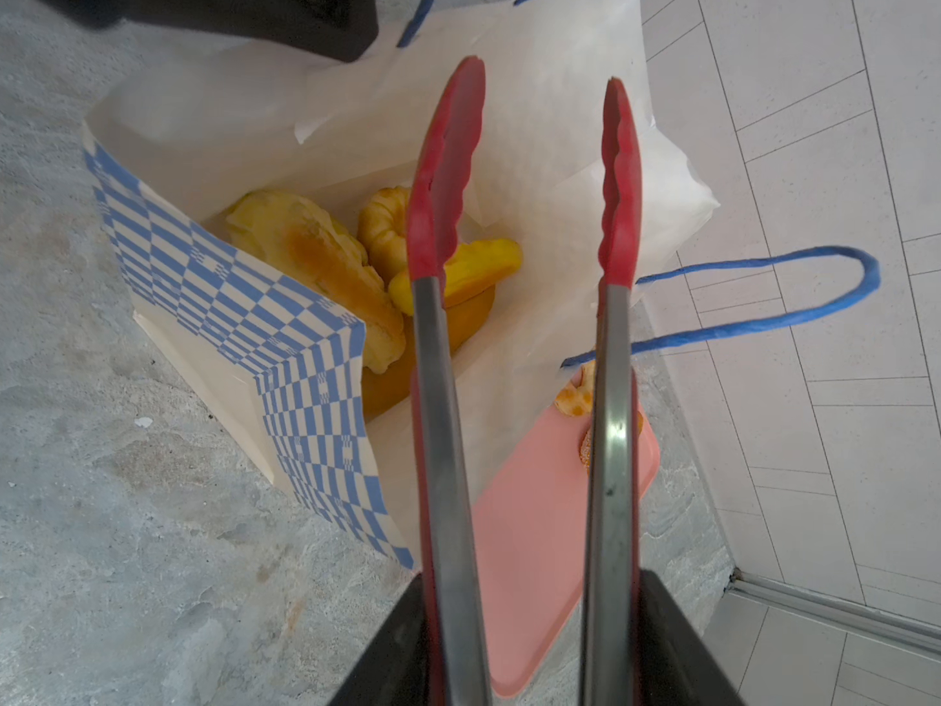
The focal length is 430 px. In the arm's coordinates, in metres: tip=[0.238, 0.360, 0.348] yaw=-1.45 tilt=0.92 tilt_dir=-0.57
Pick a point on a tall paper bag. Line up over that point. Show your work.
Tall paper bag: pixel (236, 307)
Where the gripper would land: (526, 599)
Offset right in the image ≈ -0.048 m
Offset up in the image ≈ 0.079 m
Image right, in the arm's axes = (cos(yaw), sin(yaw)) = (cos(-1.45), sin(-1.45)) = (0.121, -0.993)
Image up, in the arm's axes = (-sin(yaw), cos(yaw)) = (0.993, 0.121)
Move = offset right · image right + offset up · image up = -0.048 · (0.121, -0.993) + 0.079 · (0.993, 0.121) = (0.073, 0.057) m
Target = tip + move = (0.238, 0.360) + (0.073, 0.057) = (0.311, 0.417) m
Length of the move = √(0.073² + 0.057²) = 0.093 m
Lined up to begin with (within 0.02 m)? 0.093 ≥ 0.02, so no
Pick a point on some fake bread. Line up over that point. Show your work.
Fake bread: pixel (317, 258)
Where the gripper would land: (526, 599)
Offset right in the image ≈ 0.001 m
Offset up in the image ≈ 0.139 m
Image right, in the arm's axes = (cos(yaw), sin(yaw)) = (cos(-1.45), sin(-1.45)) = (0.121, -0.993)
Image up, in the arm's axes = (-sin(yaw), cos(yaw)) = (0.993, 0.121)
Move = offset right · image right + offset up · image up = 0.001 · (0.121, -0.993) + 0.139 · (0.993, 0.121) = (0.138, 0.016) m
Target = tip + move = (0.238, 0.360) + (0.138, 0.016) = (0.376, 0.376) m
Length of the move = √(0.138² + 0.016²) = 0.139 m
Lined up to begin with (within 0.02 m)? 0.139 ≥ 0.02, so no
